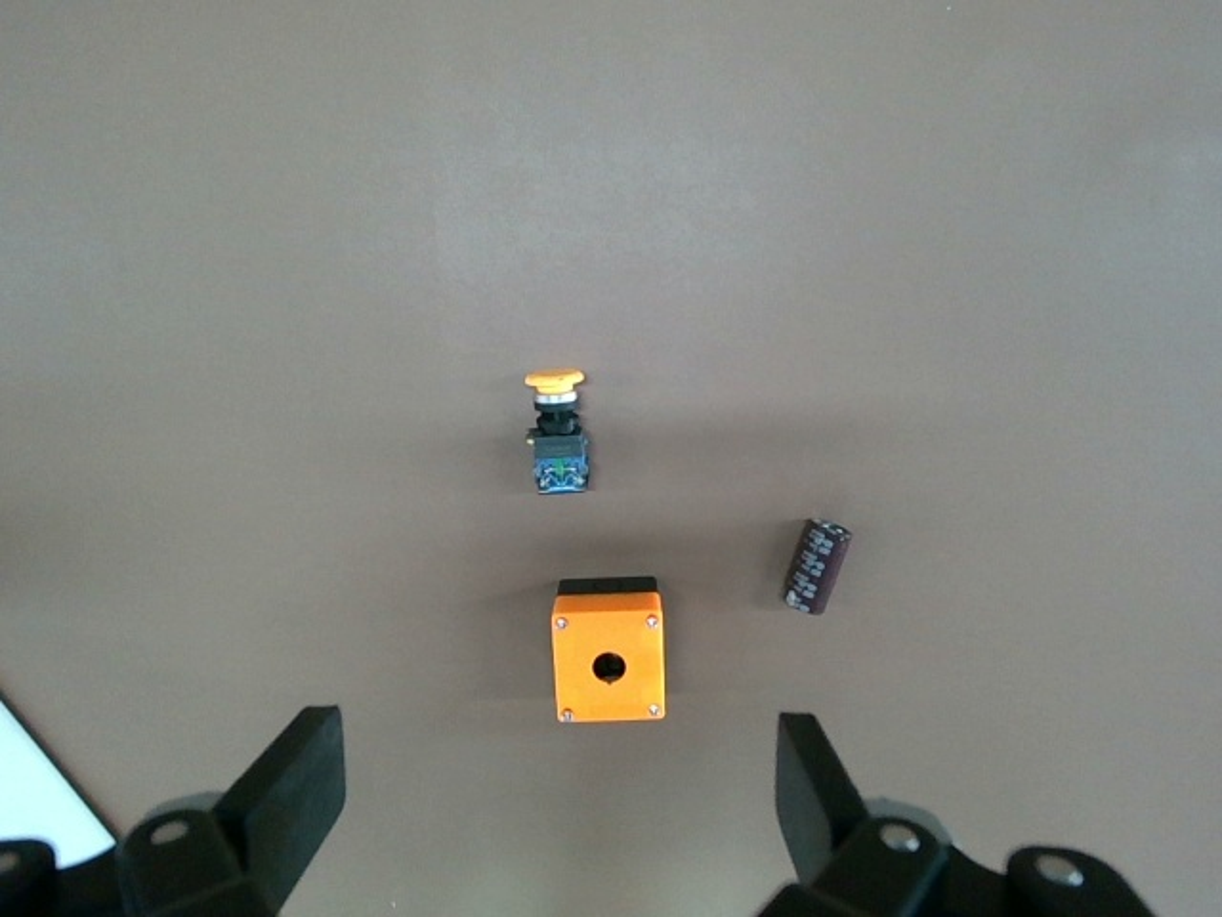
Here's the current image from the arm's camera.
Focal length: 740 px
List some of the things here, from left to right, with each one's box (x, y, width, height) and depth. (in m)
yellow push button switch: [552, 577, 114, 145], 0.488 m
black cylindrical capacitor: [783, 520, 69, 93], 0.508 m

